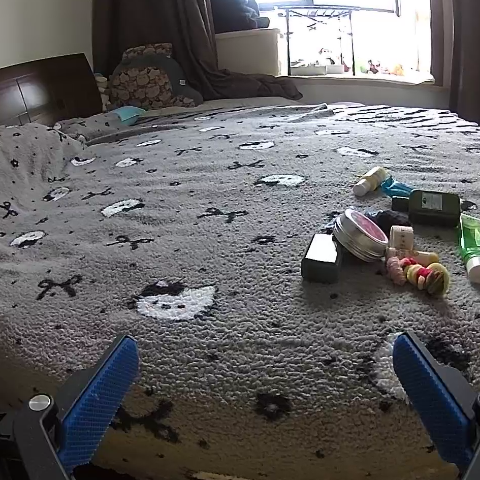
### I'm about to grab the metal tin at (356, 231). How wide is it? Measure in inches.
The breadth of the metal tin at (356, 231) is about 2.7 in.

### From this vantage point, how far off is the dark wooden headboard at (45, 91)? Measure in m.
Along the camera's viewing axis, the dark wooden headboard at (45, 91) is 1.125 m out.

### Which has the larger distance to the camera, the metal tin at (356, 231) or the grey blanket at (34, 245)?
When the metal tin at (356, 231) and the grey blanket at (34, 245) are compared by camera distance, the farther is the grey blanket.

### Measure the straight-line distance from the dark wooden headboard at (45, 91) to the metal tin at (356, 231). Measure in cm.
In the real scene, the dark wooden headboard at (45, 91) and the metal tin at (356, 231) are separated by 163.3 cm, point to point.

